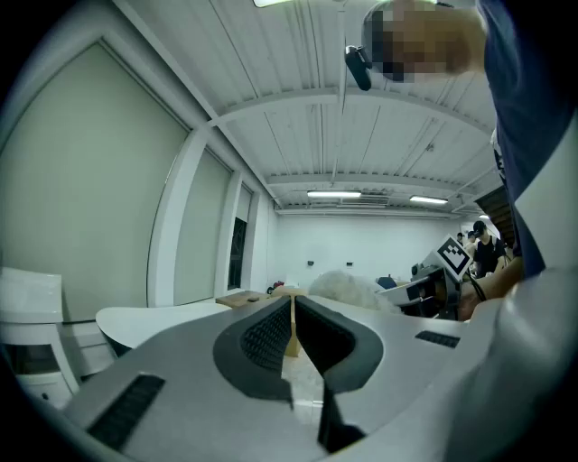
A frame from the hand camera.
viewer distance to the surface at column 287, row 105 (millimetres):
1107
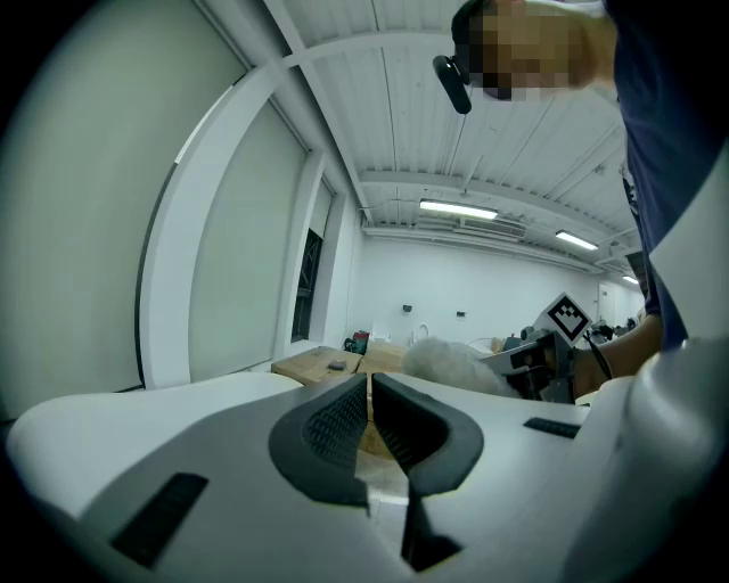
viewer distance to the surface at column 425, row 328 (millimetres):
3112
